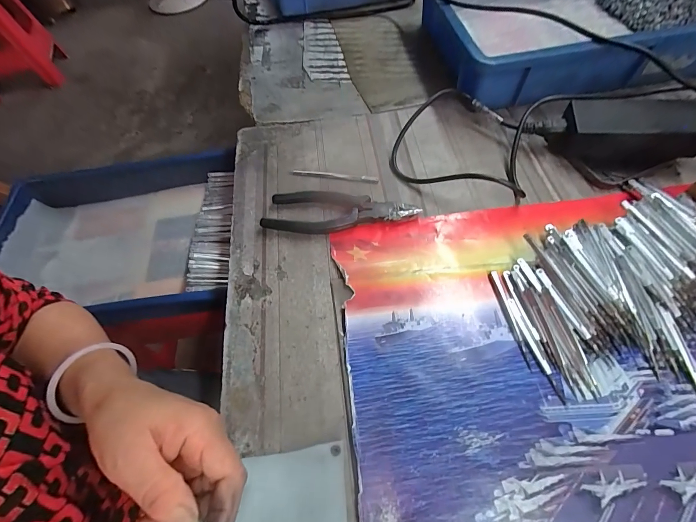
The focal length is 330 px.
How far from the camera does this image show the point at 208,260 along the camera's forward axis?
45.5 cm

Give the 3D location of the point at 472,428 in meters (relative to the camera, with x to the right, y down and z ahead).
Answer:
(0.099, 0.133, 0.257)

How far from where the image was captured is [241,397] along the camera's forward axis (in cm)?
27.5

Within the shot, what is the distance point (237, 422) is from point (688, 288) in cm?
40.4

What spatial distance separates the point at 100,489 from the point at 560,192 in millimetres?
531

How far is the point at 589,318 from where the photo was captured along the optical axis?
11.01 inches

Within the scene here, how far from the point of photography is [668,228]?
0.31 meters

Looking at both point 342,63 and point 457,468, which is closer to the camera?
point 457,468

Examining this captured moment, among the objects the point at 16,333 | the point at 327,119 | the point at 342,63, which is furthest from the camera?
the point at 342,63

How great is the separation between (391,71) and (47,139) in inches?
67.80

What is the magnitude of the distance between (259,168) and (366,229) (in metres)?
0.16

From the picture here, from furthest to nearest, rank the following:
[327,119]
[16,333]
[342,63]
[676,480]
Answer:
[342,63], [327,119], [16,333], [676,480]

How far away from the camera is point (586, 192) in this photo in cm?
37.0

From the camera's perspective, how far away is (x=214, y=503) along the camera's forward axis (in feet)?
0.64

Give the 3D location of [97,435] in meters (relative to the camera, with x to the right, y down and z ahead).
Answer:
(-0.158, 0.110, 0.205)

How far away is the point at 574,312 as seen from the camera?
0.928ft

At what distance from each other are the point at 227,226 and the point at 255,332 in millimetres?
246

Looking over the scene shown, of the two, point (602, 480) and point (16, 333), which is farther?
point (16, 333)

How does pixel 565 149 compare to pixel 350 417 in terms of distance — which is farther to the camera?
pixel 565 149

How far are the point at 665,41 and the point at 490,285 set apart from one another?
1.213 ft

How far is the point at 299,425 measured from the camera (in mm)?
264

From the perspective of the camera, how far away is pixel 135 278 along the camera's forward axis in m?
0.52

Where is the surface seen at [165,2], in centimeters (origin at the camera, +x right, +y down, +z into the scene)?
(-92.0, -130.1, 164.0)
